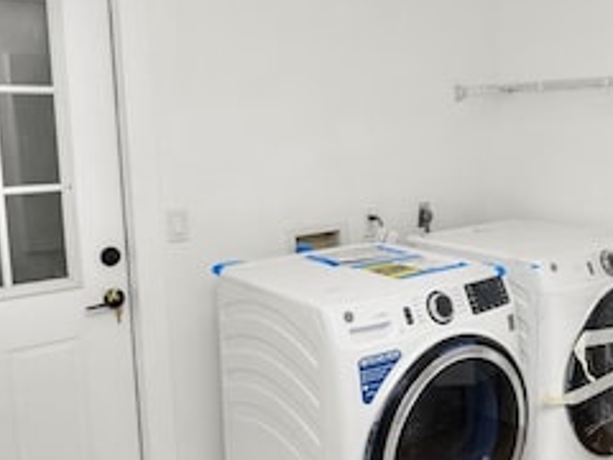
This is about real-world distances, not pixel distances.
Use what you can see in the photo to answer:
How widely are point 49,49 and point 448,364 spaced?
152 centimetres

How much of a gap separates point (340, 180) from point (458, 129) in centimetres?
71

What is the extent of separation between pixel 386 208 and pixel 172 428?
3.94 ft

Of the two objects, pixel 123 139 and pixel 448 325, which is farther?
pixel 123 139

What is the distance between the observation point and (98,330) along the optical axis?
7.82ft

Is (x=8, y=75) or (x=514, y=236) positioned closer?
(x=8, y=75)

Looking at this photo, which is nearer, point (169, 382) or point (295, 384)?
point (295, 384)

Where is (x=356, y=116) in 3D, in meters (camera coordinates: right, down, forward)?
(0.22, -0.47, 2.83)

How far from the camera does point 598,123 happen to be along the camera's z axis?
110 inches

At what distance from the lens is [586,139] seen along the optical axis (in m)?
2.84

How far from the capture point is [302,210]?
2717mm

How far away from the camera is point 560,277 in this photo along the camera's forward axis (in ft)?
7.30

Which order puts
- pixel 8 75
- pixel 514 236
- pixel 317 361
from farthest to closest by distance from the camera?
pixel 514 236, pixel 8 75, pixel 317 361

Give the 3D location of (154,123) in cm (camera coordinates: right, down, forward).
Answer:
(-48, -35, 235)

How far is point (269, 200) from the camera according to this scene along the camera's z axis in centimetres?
263

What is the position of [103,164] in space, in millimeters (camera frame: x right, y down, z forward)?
(-627, -212, 2325)

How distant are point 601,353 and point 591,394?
0.14 metres

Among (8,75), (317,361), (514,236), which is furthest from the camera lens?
(514,236)

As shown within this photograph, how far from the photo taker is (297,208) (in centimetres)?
270

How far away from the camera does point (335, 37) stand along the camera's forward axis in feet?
8.96

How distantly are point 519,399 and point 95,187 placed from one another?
1.49 m

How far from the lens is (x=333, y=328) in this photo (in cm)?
179

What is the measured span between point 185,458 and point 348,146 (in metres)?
1.31
